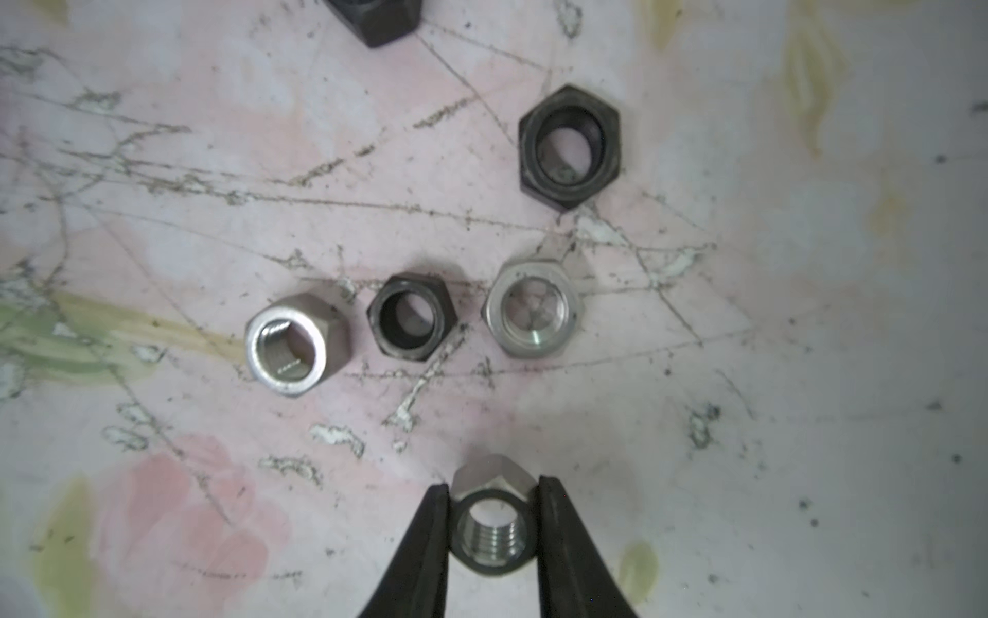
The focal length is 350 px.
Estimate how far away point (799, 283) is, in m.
0.093
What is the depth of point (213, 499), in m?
0.113
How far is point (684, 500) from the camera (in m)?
0.104
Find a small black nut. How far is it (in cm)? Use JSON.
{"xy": [378, 20], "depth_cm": 8.1}
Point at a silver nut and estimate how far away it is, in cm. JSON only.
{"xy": [296, 340], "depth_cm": 10.2}
